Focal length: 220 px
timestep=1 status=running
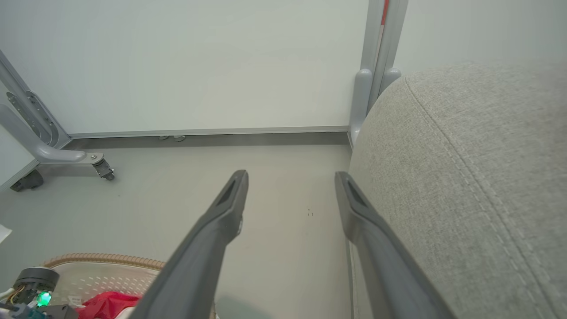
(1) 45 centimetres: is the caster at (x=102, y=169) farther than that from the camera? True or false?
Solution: true
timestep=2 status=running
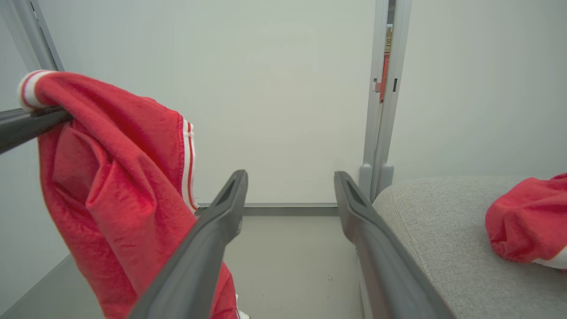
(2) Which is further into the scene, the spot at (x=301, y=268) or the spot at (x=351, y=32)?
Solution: spot at (x=301, y=268)
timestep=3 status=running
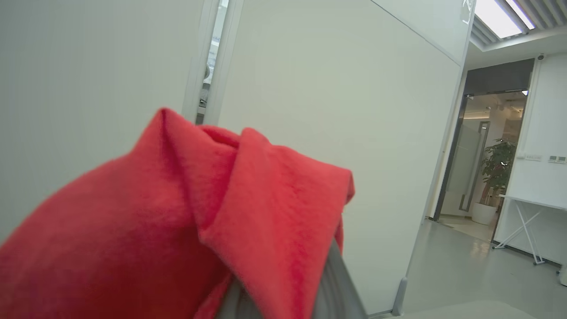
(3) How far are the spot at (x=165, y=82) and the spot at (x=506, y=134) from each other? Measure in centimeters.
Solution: 492.0
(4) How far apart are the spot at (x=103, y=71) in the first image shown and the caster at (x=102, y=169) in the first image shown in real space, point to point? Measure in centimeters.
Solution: 27.2
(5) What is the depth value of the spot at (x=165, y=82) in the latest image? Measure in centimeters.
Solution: 50.6
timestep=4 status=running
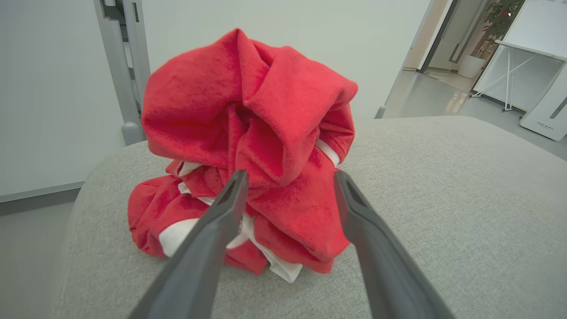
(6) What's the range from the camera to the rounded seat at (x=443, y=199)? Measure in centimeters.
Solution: 28.7
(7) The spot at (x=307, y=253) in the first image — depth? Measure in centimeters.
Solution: 42.8
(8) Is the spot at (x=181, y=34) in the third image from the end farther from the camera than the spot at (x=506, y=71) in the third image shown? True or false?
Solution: false
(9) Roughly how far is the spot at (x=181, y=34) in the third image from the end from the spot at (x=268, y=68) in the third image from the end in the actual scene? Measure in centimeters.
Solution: 26.0
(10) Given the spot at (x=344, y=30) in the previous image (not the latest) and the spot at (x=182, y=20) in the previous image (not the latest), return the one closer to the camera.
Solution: spot at (x=182, y=20) in the previous image (not the latest)
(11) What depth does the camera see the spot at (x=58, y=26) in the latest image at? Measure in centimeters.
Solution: 38.0
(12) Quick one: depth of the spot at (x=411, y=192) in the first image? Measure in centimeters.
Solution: 16.3
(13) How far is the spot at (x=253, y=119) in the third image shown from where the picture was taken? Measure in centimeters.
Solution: 60.1
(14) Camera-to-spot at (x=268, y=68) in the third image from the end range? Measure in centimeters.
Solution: 61.6
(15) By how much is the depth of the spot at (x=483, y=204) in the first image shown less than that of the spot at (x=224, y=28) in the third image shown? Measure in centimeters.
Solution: 41.5
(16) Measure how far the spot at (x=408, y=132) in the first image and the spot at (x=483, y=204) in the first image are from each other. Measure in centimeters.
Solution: 9.2
